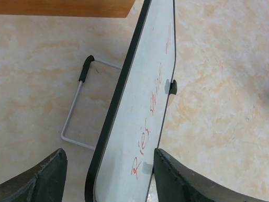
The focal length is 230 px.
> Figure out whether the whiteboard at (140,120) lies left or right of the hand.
Right
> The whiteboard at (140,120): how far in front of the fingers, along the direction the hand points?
64 millimeters
